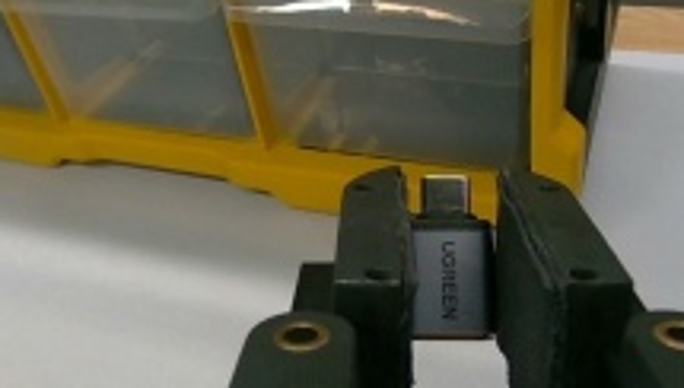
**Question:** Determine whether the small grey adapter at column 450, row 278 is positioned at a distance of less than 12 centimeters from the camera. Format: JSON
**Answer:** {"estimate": true}

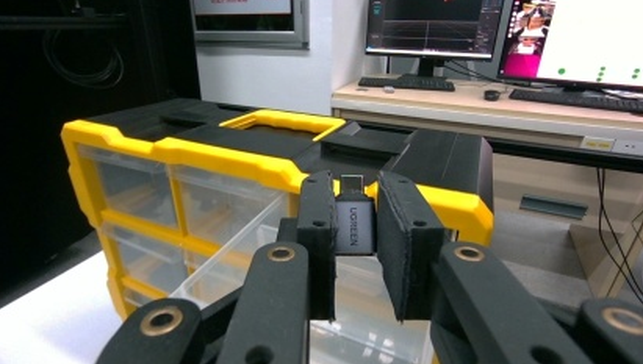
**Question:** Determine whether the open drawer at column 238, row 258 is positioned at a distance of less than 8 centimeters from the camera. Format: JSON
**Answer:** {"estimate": false}

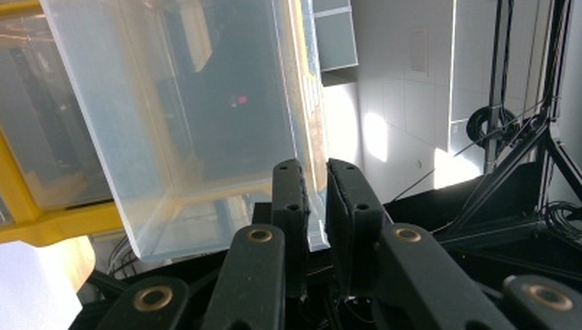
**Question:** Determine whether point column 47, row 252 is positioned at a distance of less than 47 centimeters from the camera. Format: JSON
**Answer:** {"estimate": true}

